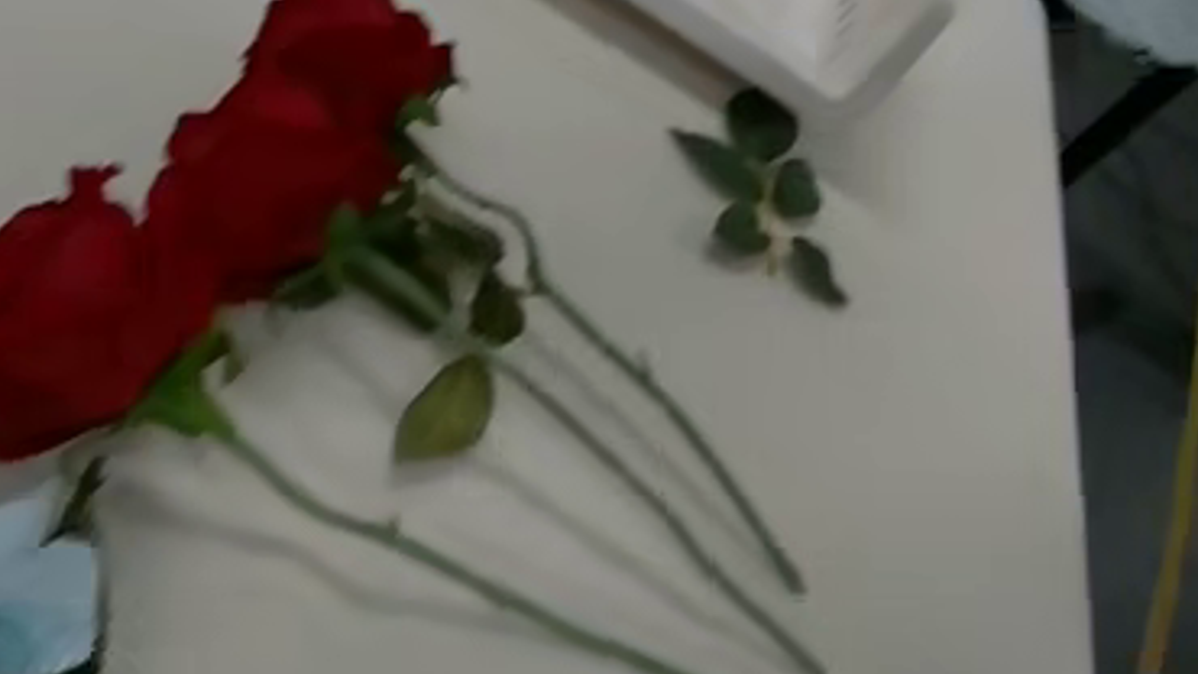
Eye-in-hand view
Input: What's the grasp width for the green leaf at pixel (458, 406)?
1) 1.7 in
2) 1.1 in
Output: 2
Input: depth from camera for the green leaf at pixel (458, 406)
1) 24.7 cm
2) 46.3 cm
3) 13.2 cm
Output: 2
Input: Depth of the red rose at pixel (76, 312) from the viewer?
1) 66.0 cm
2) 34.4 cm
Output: 2
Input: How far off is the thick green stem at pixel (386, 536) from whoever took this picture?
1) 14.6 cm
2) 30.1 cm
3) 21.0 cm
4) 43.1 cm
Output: 4
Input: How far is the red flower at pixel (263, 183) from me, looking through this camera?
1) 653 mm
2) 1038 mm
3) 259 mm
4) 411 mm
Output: 4
